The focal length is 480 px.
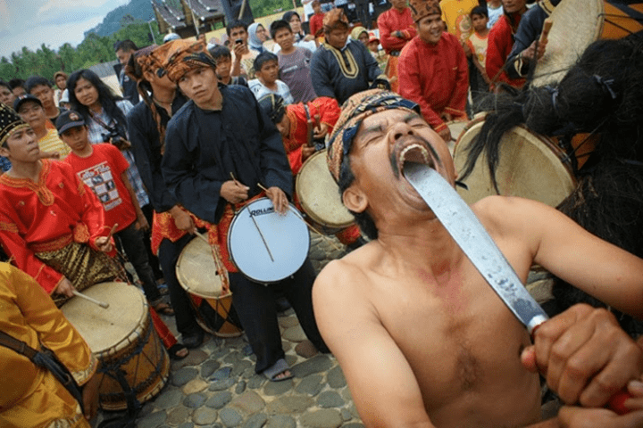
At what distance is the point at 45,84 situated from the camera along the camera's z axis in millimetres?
7086

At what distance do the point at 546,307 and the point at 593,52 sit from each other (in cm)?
122

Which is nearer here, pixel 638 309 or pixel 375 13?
pixel 638 309

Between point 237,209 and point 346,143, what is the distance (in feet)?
7.04

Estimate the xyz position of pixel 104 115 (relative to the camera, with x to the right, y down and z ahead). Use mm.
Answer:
(-2626, -1191, 5777)

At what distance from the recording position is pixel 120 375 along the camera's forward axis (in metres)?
3.66

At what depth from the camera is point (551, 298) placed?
2404mm

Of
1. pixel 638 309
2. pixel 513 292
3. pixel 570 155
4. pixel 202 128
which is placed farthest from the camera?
pixel 202 128

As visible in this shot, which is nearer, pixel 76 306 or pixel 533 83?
pixel 533 83

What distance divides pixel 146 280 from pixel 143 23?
7952cm

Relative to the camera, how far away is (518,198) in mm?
1820

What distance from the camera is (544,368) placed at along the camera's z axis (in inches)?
41.5

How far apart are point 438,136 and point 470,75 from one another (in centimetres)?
630

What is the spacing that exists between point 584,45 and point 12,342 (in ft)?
10.5

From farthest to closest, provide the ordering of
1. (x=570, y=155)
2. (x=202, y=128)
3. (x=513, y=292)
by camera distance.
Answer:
(x=202, y=128), (x=570, y=155), (x=513, y=292)

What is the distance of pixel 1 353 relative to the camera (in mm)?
2264

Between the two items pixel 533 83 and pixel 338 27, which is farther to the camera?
pixel 338 27

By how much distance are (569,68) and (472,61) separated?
18.3 ft

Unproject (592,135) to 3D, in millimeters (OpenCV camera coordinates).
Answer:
(1153, -336, 2035)

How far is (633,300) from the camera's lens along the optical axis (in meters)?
1.46

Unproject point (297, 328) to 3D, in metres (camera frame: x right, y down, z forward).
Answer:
(-0.23, 1.11, 4.61)

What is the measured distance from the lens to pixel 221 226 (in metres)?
3.87

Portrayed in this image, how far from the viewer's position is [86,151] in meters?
4.92
